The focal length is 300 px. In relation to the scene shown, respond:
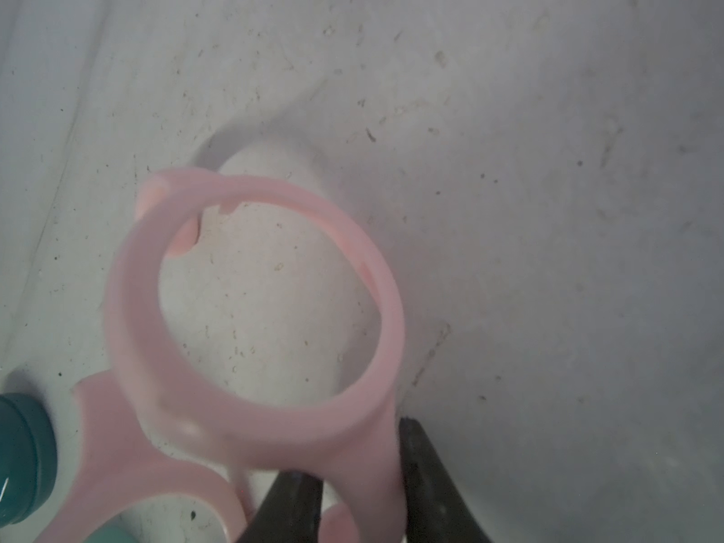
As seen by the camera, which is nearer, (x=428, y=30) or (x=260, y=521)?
(x=260, y=521)

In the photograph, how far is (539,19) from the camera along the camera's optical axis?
0.272 ft

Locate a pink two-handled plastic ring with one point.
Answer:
[259,437]

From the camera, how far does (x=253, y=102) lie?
0.383ft

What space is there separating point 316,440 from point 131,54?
0.601 feet

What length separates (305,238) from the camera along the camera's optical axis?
110 mm

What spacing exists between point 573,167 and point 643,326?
0.135 ft

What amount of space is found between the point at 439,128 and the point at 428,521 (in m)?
0.094

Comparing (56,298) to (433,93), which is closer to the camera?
(433,93)

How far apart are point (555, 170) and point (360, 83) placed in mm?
65

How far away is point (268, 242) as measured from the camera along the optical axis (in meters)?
0.115

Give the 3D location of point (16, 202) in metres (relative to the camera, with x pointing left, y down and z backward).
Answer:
(0.213, -0.040, -0.185)

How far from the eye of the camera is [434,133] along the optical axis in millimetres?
93

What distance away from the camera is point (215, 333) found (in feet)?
0.414

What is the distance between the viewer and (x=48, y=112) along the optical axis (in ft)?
0.561

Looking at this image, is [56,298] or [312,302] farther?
[56,298]

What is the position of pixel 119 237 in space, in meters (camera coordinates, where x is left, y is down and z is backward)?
(0.120, -0.016, -0.149)

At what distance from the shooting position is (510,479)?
0.089 meters
